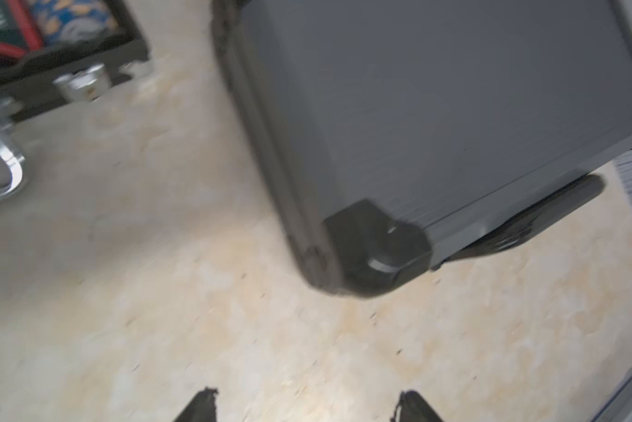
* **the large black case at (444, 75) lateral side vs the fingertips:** Right.
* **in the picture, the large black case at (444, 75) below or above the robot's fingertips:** Above.
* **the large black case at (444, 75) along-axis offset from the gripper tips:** 5.4 inches.
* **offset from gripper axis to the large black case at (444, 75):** Right by 3.5 inches, up by 2.9 inches.
